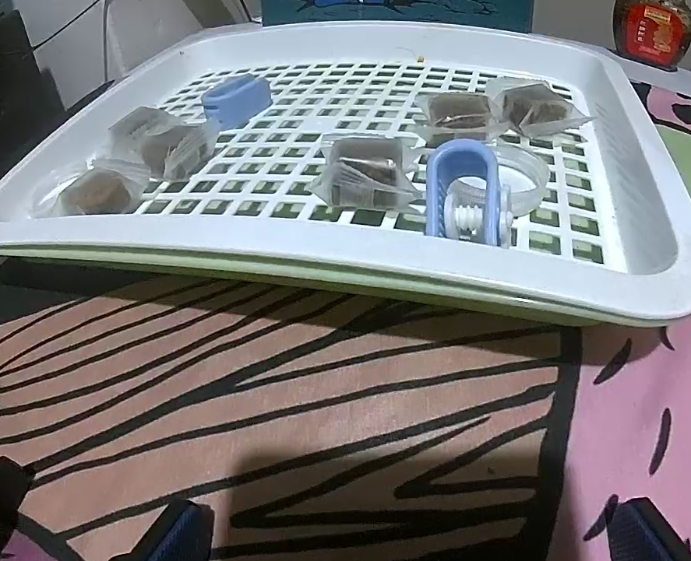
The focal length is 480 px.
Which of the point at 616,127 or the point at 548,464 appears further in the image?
the point at 616,127

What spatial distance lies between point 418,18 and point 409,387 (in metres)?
0.386

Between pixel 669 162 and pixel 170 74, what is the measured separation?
0.324 metres

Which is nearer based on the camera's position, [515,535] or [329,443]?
[515,535]

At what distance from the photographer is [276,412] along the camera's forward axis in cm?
13.1

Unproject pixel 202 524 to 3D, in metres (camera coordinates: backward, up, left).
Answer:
(-0.101, -0.057, 0.036)

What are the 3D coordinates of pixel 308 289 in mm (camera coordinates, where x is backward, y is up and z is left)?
(-166, -3, 13)

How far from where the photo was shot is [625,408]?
0.117 meters

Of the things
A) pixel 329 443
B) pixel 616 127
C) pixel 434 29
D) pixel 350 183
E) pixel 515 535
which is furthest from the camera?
pixel 434 29

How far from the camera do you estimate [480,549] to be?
0.315 ft

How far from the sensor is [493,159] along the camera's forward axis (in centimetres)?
13.9

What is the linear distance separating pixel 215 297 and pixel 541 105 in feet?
0.544

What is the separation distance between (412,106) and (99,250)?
0.175m

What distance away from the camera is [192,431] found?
129 millimetres

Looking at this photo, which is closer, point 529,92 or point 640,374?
point 640,374

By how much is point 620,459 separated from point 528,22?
39.2cm

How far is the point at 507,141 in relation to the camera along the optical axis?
0.204 metres

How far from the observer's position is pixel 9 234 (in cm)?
16.1

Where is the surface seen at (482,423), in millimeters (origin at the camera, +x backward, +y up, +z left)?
(-121, -38, -37)

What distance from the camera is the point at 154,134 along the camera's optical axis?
8.47 inches

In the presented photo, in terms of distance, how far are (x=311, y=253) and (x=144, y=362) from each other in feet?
0.244

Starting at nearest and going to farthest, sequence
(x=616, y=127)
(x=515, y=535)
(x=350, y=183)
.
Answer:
(x=515, y=535)
(x=350, y=183)
(x=616, y=127)

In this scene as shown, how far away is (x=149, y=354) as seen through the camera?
0.504 feet
